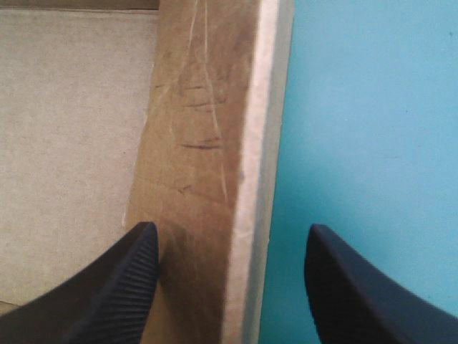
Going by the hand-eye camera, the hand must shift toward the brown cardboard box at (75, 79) up.
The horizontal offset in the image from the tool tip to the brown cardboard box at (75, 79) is 9.1 cm left.
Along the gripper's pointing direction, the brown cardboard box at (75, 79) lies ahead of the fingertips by 10.8 cm.
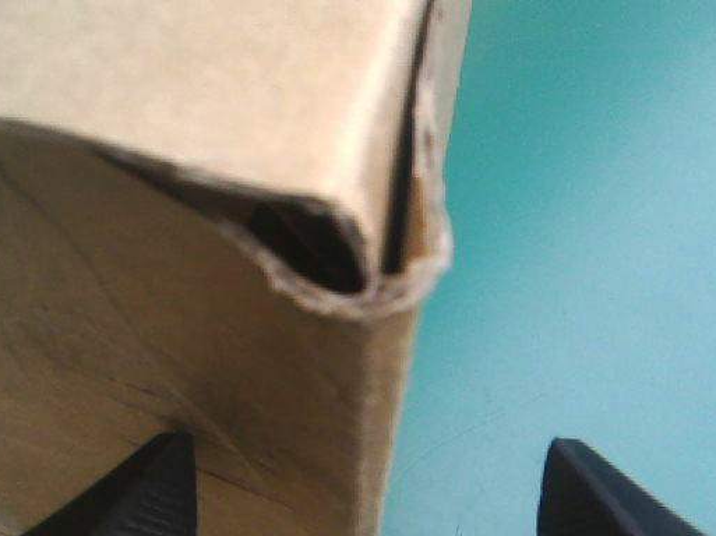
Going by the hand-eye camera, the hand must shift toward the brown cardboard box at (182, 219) up.
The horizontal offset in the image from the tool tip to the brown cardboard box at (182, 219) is 2.1 cm left.
